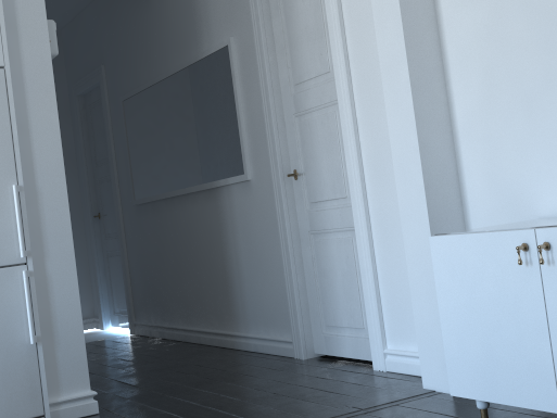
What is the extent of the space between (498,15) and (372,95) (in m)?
1.05

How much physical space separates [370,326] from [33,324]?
5.68 ft

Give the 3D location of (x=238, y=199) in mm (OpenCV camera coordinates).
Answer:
(-270, -69, 6529)

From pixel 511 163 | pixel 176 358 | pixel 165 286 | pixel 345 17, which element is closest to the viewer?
pixel 511 163

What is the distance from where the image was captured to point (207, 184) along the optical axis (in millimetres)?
6897

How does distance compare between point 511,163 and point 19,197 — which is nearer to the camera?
point 511,163

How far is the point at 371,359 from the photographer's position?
5316mm

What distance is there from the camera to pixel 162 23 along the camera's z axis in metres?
7.42

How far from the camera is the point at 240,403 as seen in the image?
4.75 meters

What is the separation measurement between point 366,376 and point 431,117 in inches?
58.4

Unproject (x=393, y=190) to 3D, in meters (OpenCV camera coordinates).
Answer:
(0.59, -0.09, 4.84)

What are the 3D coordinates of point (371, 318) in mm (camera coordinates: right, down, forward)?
(500, 584, 5115)

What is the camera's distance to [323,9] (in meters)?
5.37

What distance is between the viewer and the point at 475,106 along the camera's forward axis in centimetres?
419

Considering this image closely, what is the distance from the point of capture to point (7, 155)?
484cm

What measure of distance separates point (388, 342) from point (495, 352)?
5.54 feet

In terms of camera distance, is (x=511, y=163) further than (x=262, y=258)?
No

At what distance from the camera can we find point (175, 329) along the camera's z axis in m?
7.87

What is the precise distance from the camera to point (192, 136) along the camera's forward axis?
7.07 m

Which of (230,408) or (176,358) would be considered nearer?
(230,408)

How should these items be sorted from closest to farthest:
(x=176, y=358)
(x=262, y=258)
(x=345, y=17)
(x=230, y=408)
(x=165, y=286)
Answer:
(x=230, y=408) < (x=345, y=17) < (x=262, y=258) < (x=176, y=358) < (x=165, y=286)

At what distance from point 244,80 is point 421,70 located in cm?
214

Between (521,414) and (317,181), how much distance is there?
2.27 meters
